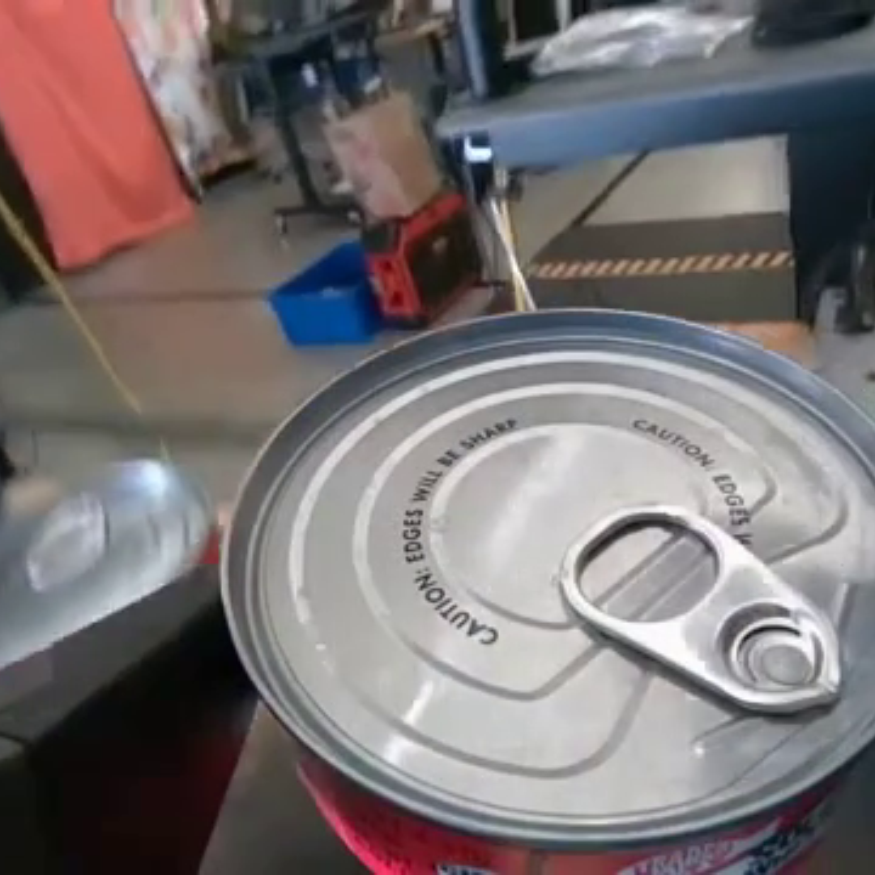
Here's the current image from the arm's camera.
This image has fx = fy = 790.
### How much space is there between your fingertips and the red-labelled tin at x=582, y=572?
Looks like 0.015 m.

